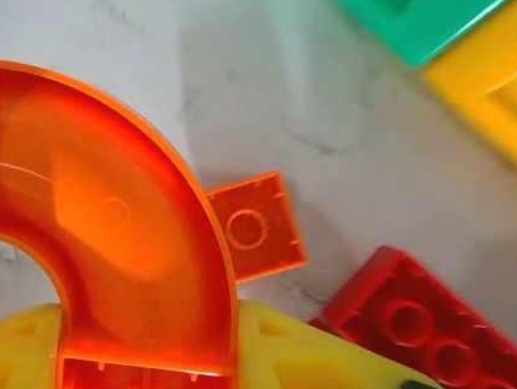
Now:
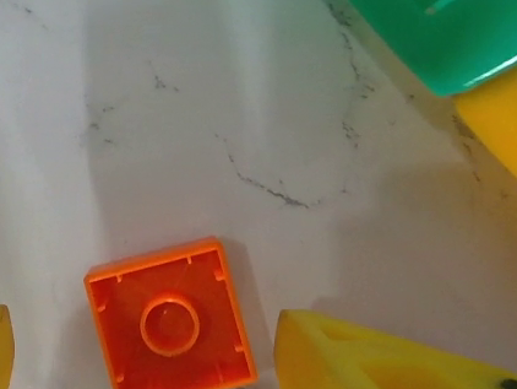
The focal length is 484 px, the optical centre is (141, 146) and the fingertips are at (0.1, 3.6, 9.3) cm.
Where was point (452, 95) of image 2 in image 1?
[422, 64]
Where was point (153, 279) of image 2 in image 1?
[232, 197]
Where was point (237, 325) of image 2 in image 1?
[290, 227]
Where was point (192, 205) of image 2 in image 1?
[257, 153]
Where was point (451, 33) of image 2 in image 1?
[414, 25]
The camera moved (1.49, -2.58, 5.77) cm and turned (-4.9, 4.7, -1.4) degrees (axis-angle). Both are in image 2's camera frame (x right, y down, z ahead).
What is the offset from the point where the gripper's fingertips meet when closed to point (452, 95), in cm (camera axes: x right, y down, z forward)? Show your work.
In image 1: (422, 64)
Lens distortion: small
Without the rotation = (422, 64) rotated by (4.9, -4.7, 1.4) degrees = (378, 31)
Disparity in x = 378 − 452 = -74 px
Pixels from centre = 378 − 141 = 237 px
Depth = (focal length × move right − pixels from centre × move ahead) / disparity = (484 × 1.49 − 237 × 5.77) / (-74) = (721.16 − 1367.49) / (-74) = -646.33 / (-74) = 8.7 cm
Right of the camera = (x − centre x) × depth / focal length = (452 − 141) × 8.7 / 484 = 5.6 cm
Down from the camera = (y − centre y) × depth / focal length = (95 − 146) × 8.7 / 484 = -0.9 cm
Offset = (right, down, depth) − fingertips = (5.6, -0.9, 8.7) − (0.1, 3.6, 9.3) = (5.5, -4.5, -0.6) cm
Would the fingertips close on that exact spot? no
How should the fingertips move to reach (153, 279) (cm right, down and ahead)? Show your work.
In image 1: (232, 197)
Lens distortion: small
Without the rotation = (232, 197) rotated by (4.9, -4.7, 1.4) degrees = (190, 157)
Disparity in y = 157 − 279 = -122 px
Pixels from centre = 157 − 146 = 11 px
Depth = (focal length × move down − pixels from centre × move ahead) / disparity = (484 × (-2.58) − 11 × 5.77) / (-122) = (-1248.72 − 63.47) / (-122) = -1312.19 / (-122) = 10.8 cm
Right of the camera = (x − centre x) × depth / focal length = (153 − 141) × 10.8 / 484 = 0.3 cm
Down from the camera = (y − centre y) × depth / focal length = (279 − 146) × 10.8 / 484 = 3.0 cm
Offset = (right, down, depth) − fingertips = (0.3, 3.0, 10.8) − (0.1, 3.6, 9.3) = (0.2, -0.6, 1.5) cm
Would the fingertips close on that exact spot? no
